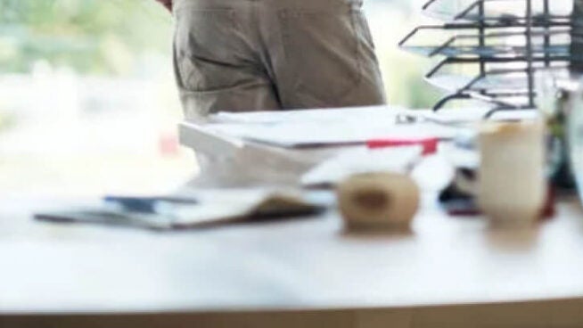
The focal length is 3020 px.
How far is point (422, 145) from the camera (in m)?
3.78
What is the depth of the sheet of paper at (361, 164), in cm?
351.8
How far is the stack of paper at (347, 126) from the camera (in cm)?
410.1
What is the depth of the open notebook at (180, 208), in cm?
315.1
